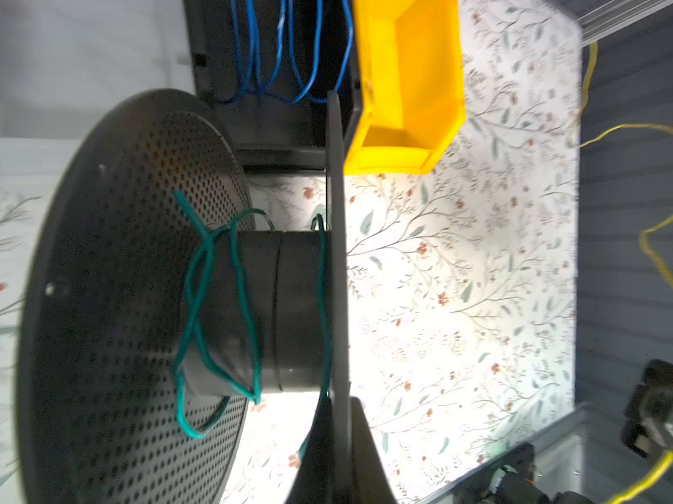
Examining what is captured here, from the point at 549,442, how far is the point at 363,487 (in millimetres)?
680

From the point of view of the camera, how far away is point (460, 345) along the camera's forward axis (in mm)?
404

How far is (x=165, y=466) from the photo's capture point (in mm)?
110

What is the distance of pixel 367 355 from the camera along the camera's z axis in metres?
0.329

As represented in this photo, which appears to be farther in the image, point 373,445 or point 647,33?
point 647,33

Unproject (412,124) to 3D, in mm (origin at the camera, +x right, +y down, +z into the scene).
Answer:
(89, -138, 329)

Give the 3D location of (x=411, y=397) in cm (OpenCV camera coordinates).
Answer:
(9.6, 17.4, 36.3)

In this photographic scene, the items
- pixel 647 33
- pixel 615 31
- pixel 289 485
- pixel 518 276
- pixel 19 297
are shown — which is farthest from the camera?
pixel 615 31

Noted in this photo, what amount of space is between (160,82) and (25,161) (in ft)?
0.342

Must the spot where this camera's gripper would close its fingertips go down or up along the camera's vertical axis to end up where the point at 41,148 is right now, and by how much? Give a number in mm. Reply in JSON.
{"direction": "up", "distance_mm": 107}

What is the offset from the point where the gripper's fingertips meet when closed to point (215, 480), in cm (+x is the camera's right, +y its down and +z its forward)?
(-6.5, 6.4, 5.8)

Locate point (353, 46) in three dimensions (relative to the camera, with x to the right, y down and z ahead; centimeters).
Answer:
(1.3, -14.8, 21.8)

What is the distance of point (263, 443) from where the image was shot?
0.900 ft

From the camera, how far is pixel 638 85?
1.725ft

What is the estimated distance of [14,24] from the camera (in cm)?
18.7

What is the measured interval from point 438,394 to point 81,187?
16.62 inches

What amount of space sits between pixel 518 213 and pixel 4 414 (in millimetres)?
609

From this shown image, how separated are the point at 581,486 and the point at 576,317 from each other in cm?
33.6

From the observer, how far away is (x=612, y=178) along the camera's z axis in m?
0.559

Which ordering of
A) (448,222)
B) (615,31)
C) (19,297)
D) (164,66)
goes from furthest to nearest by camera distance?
(615,31) → (448,222) → (164,66) → (19,297)

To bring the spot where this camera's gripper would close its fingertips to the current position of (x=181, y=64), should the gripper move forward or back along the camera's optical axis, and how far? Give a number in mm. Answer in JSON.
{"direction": "forward", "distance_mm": 72}

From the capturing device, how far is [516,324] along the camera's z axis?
1.532ft

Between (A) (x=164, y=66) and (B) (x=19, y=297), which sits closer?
(B) (x=19, y=297)

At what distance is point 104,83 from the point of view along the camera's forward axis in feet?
0.684

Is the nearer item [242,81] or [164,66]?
[164,66]

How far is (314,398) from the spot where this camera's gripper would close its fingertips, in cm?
22.5

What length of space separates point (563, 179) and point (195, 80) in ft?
2.031
